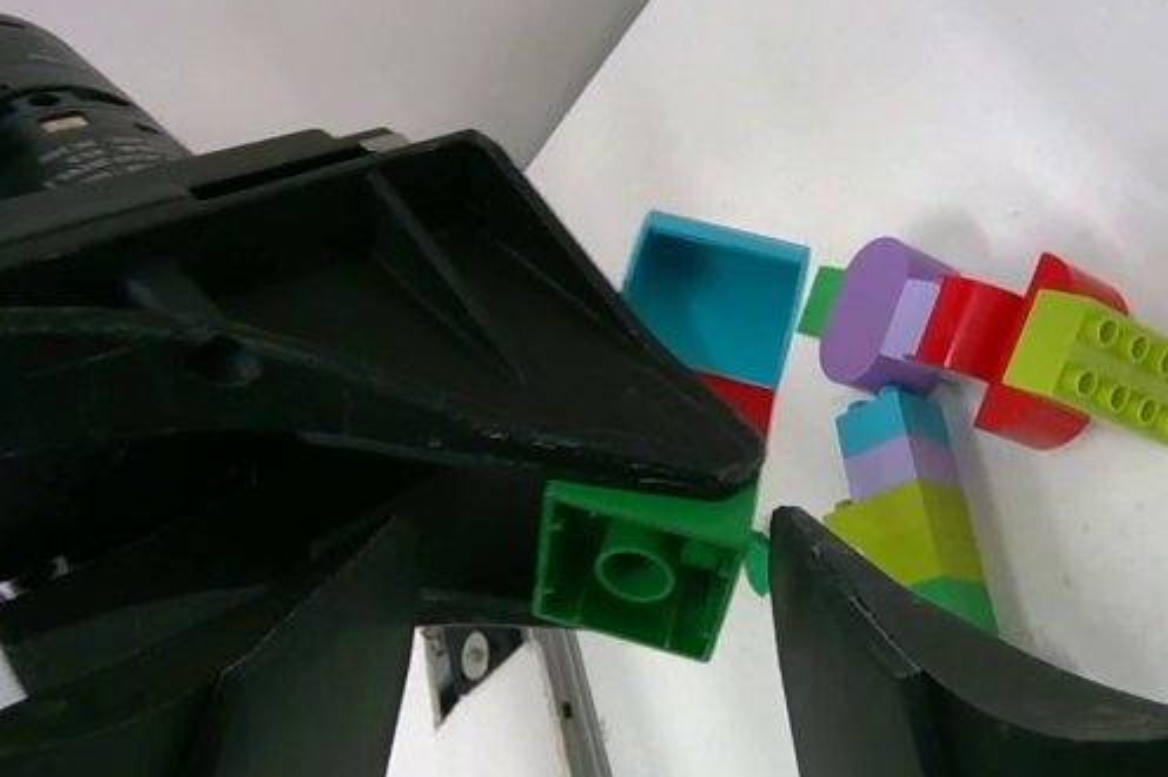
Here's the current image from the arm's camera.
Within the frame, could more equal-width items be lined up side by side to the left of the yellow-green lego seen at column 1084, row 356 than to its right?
yes
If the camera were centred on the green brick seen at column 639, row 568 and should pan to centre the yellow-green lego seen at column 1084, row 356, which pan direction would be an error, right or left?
left
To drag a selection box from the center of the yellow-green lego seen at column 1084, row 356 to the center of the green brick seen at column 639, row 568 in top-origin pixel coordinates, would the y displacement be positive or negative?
positive
